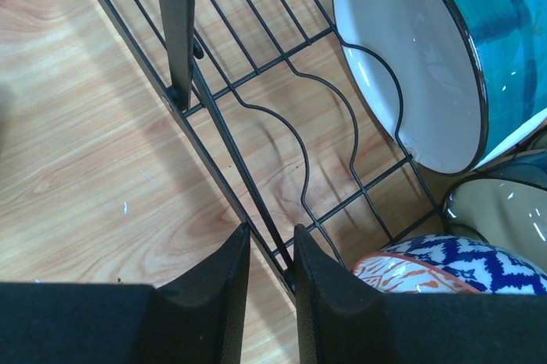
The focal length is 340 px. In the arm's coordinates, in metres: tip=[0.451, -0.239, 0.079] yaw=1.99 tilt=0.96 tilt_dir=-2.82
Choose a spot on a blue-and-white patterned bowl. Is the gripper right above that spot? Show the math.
Blue-and-white patterned bowl: pixel (491, 269)
Spot straight below the gripper: (254, 227)
Gap right in the image ≈ 0.090 m
Gap up in the image ≈ -0.013 m
Image right, in the arm's axes = (cos(yaw), sin(yaw)) = (cos(1.99), sin(1.99)) = (-0.407, 0.913)
Image up, in the arm's axes = (-sin(yaw), cos(yaw)) = (-0.913, -0.407)
Move = gap right * image right + gap up * image up = 0.090 * (-0.407, 0.913) + (-0.013) * (-0.913, -0.407) = (-0.025, 0.087) m
Target = tip + move = (0.451, -0.239) + (-0.025, 0.087) = (0.426, -0.152) m
Distance to move = sqrt((-0.025)^2 + 0.087^2) = 0.091 m
Lined up (within 0.02 m)? 0.091 >= 0.02, so no
